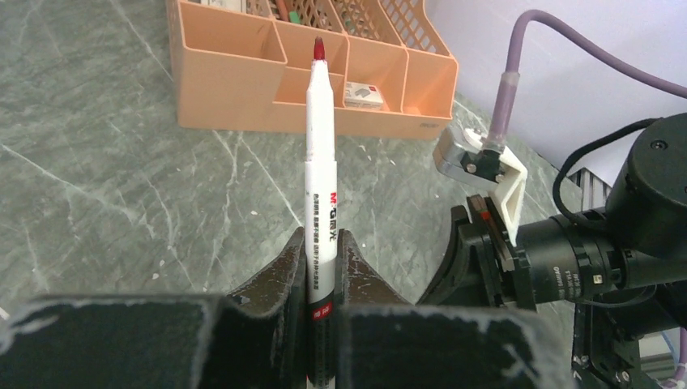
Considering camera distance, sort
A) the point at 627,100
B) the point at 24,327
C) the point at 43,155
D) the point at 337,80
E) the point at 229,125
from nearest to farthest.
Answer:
the point at 24,327 → the point at 43,155 → the point at 229,125 → the point at 337,80 → the point at 627,100

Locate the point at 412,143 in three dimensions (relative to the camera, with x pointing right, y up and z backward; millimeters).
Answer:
(92, 70, -461)

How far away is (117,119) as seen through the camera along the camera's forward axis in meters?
0.306

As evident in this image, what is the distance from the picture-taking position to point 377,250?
1.125ft

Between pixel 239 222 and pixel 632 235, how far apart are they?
27.2 centimetres

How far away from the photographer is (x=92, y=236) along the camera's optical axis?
0.248m

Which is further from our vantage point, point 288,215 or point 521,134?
point 521,134

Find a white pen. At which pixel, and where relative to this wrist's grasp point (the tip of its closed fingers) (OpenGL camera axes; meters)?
[322,186], offset (0.000, 0.020, 0.045)

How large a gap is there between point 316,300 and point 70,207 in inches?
9.63

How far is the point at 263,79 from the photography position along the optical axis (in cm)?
31.0

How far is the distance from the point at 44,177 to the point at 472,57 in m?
0.610

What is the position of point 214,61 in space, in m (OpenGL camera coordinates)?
(-0.103, 0.109, -0.280)

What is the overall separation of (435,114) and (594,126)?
0.307 meters

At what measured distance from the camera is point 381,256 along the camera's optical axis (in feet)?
1.115

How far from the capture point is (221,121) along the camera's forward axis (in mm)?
338

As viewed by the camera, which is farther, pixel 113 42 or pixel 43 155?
pixel 113 42

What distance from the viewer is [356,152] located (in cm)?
40.9

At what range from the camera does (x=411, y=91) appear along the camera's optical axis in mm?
476
